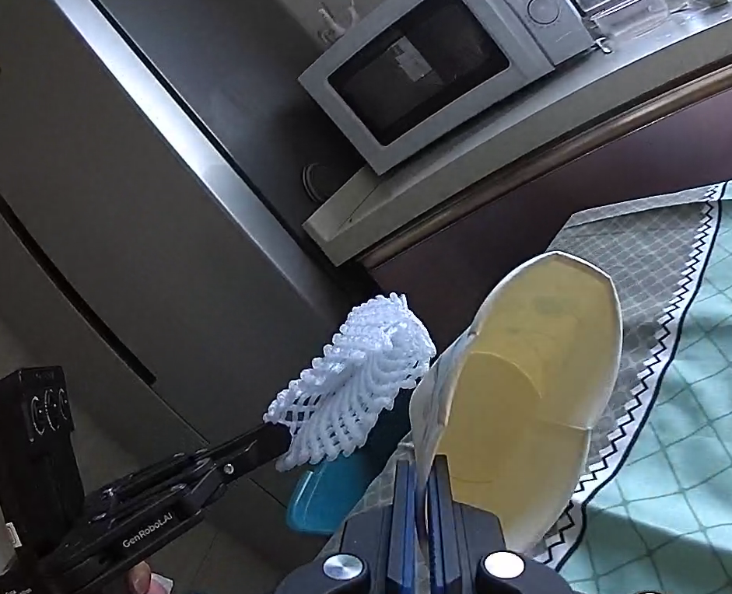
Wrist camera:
- I want to know how far point column 338, row 467 is from the camera.
(A) 138 centimeters
(B) 84 centimeters
(C) 51 centimeters
(D) 31 centimeters
- (C)
- Tell me the distance from the camera to point column 291, row 284.
(A) 67 centimeters
(B) 148 centimeters
- (A)
- Answer this for the image: point column 657, row 299 closer to the camera than point column 183, row 399?
(A) No
(B) Yes
- (B)
- Out of point column 341, row 365 and point column 260, row 564, which is closer in?
(A) point column 260, row 564
(B) point column 341, row 365
- (B)
- Determine whether point column 85, row 213 is located at a distance greater than 50 centimeters from the camera.
(A) Yes
(B) No
- (A)
- How far would I have to move to get from point column 183, row 399 to point column 260, row 564 in a straight line?
(A) 365 centimeters
(B) 169 centimeters
(C) 78 centimeters
(D) 787 centimeters
- (C)
